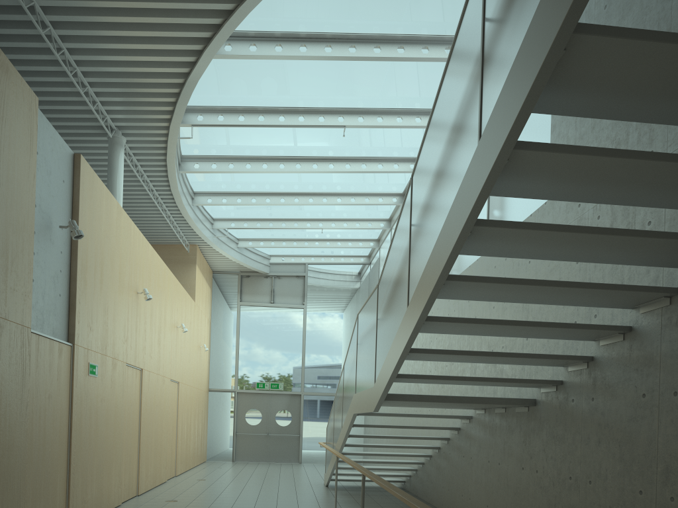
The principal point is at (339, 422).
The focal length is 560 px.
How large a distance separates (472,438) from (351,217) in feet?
27.0

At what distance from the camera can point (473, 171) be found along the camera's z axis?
2648 millimetres

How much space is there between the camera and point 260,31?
6.63 metres

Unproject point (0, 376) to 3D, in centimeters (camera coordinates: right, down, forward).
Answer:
(-273, -37, 453)

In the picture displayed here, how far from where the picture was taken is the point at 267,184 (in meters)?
11.4

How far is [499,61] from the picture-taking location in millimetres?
2400

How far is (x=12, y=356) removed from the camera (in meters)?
4.72

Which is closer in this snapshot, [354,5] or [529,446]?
[529,446]

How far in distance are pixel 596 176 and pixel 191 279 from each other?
12411mm

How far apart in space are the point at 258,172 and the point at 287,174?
881mm

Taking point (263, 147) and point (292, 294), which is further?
point (292, 294)

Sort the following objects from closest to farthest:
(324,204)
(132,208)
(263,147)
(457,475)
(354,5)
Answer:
1. (354,5)
2. (457,475)
3. (263,147)
4. (132,208)
5. (324,204)

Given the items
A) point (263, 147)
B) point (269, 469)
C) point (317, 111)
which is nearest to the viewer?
point (317, 111)

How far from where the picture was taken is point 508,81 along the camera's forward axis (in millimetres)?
2246

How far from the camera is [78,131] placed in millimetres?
7889

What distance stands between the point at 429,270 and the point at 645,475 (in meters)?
2.00

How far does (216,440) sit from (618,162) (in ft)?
50.0

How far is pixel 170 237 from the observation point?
521 inches

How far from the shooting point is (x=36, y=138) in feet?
16.5

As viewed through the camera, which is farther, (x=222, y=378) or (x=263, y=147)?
(x=222, y=378)

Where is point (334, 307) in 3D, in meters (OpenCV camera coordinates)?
(-0.13, -3.50, 17.11)

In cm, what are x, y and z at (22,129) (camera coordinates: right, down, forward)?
(-268, -249, 477)

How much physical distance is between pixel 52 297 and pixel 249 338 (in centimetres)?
1129
